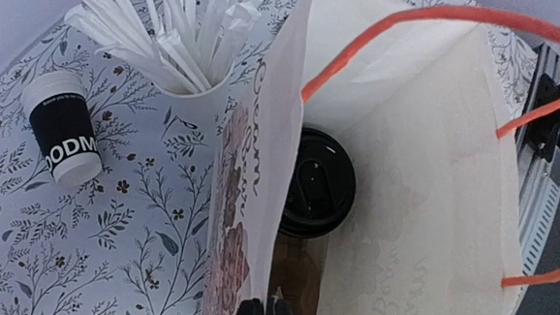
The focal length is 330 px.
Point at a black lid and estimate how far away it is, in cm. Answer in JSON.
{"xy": [322, 188], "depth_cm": 23.5}
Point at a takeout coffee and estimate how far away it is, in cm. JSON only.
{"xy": [53, 99], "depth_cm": 33.4}
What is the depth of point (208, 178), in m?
0.388
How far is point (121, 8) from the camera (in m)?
0.260
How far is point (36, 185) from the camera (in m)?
0.372
